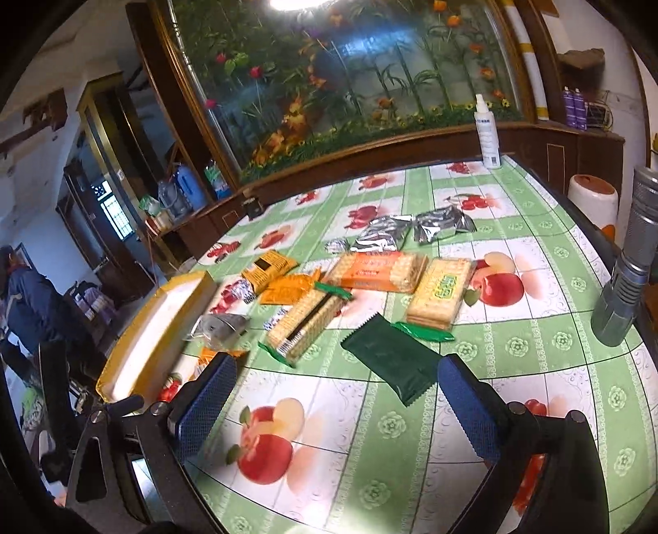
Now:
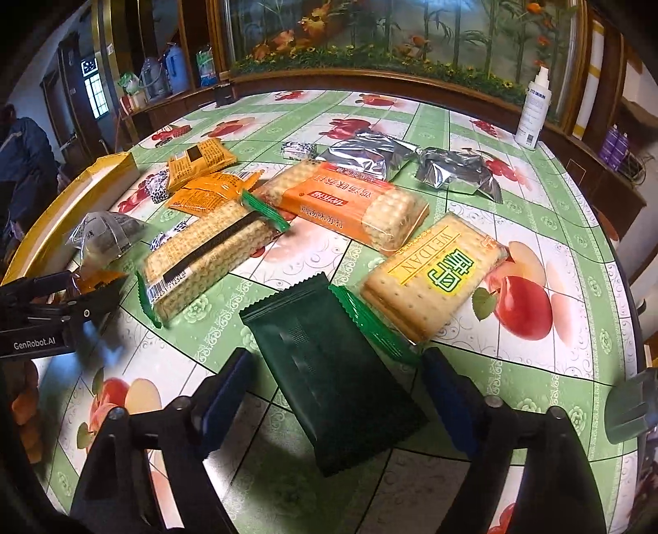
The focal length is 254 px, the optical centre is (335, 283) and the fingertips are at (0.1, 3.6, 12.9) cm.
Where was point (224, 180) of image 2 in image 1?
[298, 278]
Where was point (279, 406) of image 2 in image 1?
[374, 381]
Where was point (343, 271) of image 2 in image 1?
[388, 309]
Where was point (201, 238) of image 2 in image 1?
[302, 314]
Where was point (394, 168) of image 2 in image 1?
[400, 239]
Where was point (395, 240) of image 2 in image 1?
[410, 283]
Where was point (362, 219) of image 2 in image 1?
[389, 278]
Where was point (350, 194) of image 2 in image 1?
[379, 266]
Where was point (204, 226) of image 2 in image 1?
[300, 307]
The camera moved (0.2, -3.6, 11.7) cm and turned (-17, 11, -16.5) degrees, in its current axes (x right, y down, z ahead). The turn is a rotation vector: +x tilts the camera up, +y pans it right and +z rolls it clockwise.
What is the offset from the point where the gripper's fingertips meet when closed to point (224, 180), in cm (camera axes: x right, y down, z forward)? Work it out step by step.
Same point in image 1: (298, 278)
Lens distortion: too large to triangulate
Estimated depth ~ 19.3 cm
Right of the camera ~ -9.6 cm
Down from the camera ~ -8.9 cm
Offset = (right, down, depth) - fingertips = (-9.6, -8.9, 19.3) - (0.1, 3.6, 12.9) = (-9.7, -12.5, 6.4) cm
Is that point where the fingertips would close? no
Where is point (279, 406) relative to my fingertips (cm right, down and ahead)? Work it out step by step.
Same point in image 1: (374, 381)
Lens distortion: large, but it mostly cancels out here
Without the rotation = (374, 381) rotated by (17, -11, 16.5) degrees = (307, 301)
Disparity in y = 301 - 406 = -105 px
Pixels from centre = 301 - 283 = 18 px
Depth = (focal length * move down - pixels from centre * move ahead) / disparity = (254 * (-3.6) - 18 * 11.7) / (-105) = (-914.4 - 210.6) / (-105) = -1125 / (-105) = 10.7 cm
Right of the camera ~ -2.6 cm
Down from the camera ~ 5.8 cm
Offset = (right, down, depth) - fingertips = (-2.6, 5.8, 10.7) - (0.1, 3.6, 12.9) = (-2.7, 2.2, -2.2) cm
Is that point where the fingertips would close? maybe
